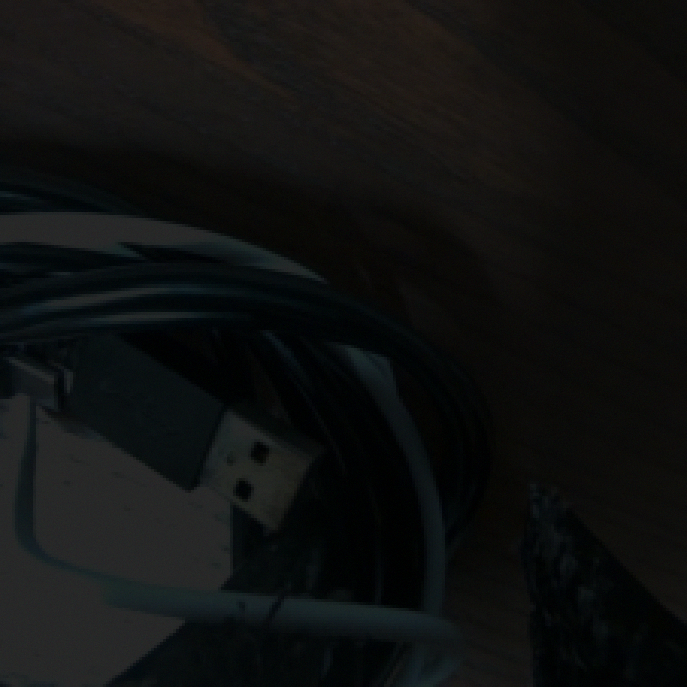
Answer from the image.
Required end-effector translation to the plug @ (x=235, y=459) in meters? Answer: Left 0.024 m, up 0.021 m and back 0.001 m.
